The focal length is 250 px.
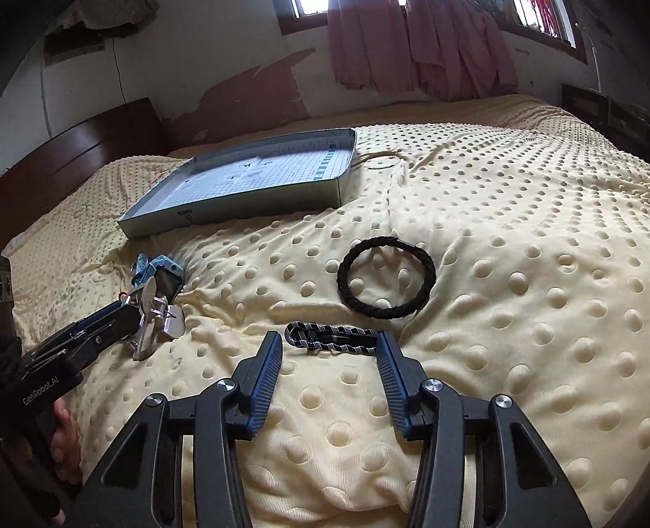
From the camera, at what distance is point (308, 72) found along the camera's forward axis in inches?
35.46

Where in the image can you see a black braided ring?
(386, 278)

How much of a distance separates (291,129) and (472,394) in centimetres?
116.9

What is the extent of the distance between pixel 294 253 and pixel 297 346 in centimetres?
7.3

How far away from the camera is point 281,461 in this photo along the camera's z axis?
0.067 meters

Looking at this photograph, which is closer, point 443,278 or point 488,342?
point 488,342

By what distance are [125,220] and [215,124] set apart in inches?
46.36

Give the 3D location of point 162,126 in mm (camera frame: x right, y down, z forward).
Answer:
(-972, -880, 1050)

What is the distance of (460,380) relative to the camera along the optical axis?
81 mm

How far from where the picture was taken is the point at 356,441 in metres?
0.076

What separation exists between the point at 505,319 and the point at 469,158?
10.69 inches

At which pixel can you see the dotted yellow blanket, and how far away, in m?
(508, 264), 0.098 m

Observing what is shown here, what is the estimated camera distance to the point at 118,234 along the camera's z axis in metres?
0.355

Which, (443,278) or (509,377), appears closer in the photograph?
(509,377)

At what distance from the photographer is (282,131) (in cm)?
99.8

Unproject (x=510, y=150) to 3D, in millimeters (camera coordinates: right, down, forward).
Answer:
(275, -185, 264)

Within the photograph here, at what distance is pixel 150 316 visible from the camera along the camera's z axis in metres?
0.147

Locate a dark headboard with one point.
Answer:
[81, 154]

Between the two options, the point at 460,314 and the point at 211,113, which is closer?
the point at 460,314

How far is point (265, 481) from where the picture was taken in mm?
62

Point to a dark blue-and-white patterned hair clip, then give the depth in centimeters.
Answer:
(329, 336), 12.5 centimeters
